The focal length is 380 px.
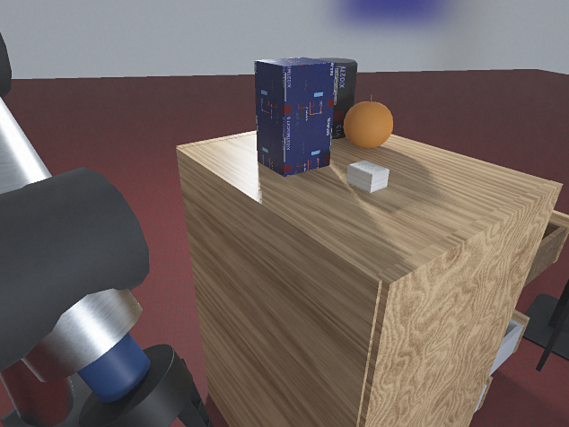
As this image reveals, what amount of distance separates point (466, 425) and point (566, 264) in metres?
0.858

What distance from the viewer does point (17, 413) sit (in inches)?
22.98

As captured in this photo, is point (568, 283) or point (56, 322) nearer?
point (56, 322)

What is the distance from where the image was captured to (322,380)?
384mm

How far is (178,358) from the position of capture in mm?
301

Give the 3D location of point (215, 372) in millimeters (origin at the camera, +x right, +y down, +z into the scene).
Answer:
(-128, 297, 703)

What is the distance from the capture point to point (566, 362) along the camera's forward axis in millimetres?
870

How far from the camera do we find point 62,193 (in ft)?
0.810

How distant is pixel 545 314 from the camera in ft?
3.266

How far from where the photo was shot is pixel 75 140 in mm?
2320

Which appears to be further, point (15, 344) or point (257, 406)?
point (257, 406)

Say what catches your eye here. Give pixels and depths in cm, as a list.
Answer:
- box (294, 113): 41.8 cm
- block (367, 176): 40.4 cm

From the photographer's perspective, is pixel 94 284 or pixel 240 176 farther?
pixel 240 176

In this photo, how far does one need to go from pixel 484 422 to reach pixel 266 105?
2.440ft

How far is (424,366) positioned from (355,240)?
169 mm

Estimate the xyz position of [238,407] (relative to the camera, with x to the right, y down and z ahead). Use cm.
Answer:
(-8.0, 33.5, 65.0)

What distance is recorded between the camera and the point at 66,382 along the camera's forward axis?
598mm

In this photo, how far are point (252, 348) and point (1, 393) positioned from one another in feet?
2.114
